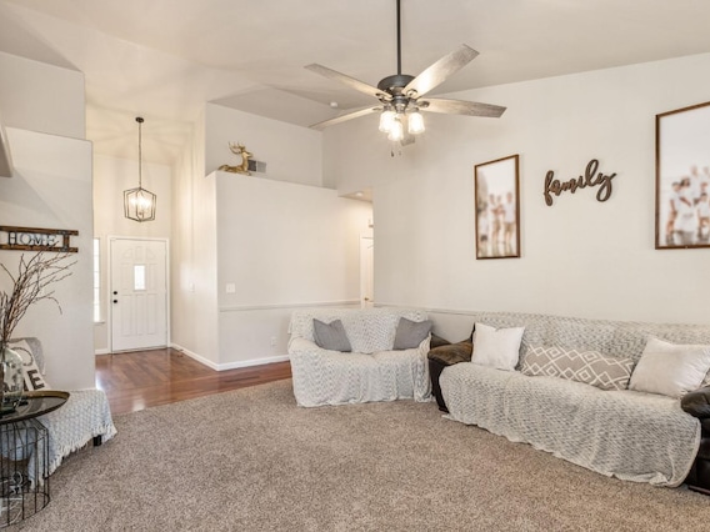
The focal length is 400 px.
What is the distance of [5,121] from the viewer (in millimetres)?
4458

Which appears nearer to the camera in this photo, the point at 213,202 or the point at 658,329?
the point at 658,329

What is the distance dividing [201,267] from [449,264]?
367 centimetres

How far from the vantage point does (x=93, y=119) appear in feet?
19.4

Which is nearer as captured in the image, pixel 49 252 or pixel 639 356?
pixel 639 356

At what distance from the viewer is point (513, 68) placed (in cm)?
373

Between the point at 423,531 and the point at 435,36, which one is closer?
the point at 423,531

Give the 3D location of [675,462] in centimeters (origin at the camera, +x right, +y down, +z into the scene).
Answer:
(188, 116, 227)

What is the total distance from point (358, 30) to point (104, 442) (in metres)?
3.95

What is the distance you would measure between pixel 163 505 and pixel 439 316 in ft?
11.4

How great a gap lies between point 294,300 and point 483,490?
14.0 ft

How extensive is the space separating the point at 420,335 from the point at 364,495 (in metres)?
2.34

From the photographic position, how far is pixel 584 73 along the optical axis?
3604 mm

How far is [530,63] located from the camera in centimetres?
358

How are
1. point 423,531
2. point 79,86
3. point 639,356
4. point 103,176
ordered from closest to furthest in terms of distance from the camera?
1. point 423,531
2. point 639,356
3. point 79,86
4. point 103,176

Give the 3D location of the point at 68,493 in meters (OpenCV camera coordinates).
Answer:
(-1.74, 1.38, 2.46)

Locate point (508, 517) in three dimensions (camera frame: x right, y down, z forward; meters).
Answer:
(0.82, 1.35, 2.10)

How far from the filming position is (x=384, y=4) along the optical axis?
299 cm

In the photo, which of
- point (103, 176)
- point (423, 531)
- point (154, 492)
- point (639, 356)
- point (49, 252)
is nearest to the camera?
point (423, 531)

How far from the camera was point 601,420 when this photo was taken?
2.56 m

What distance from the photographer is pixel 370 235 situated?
7108mm

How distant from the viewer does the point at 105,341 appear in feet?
22.8

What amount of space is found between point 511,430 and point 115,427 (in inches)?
130
